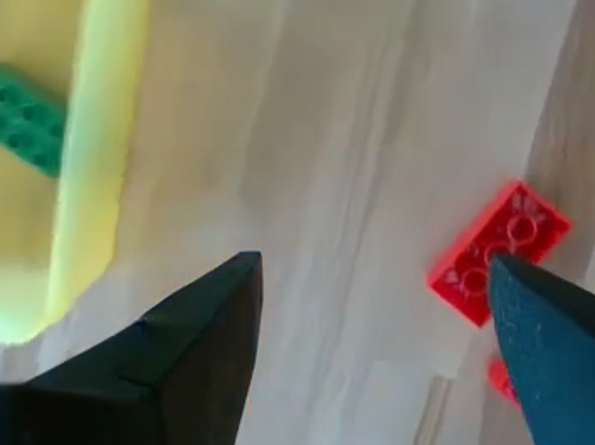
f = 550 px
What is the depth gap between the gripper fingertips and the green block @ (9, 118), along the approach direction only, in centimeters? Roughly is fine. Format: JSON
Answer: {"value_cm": 16}
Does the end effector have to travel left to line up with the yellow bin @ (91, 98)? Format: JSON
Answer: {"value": true}
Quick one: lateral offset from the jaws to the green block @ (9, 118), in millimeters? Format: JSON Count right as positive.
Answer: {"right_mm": -171}
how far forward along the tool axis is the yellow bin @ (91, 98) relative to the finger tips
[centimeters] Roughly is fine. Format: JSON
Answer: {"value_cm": 13}
